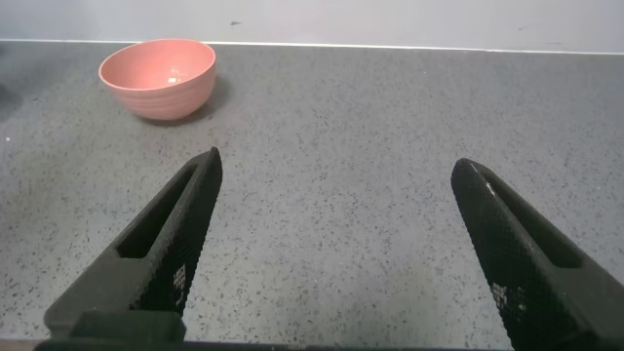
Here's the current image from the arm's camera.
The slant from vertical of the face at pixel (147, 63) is 31 degrees.
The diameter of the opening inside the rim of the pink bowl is 13.4 centimetres.
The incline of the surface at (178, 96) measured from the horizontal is 72 degrees.
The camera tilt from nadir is 45 degrees.
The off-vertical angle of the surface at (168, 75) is 41 degrees.
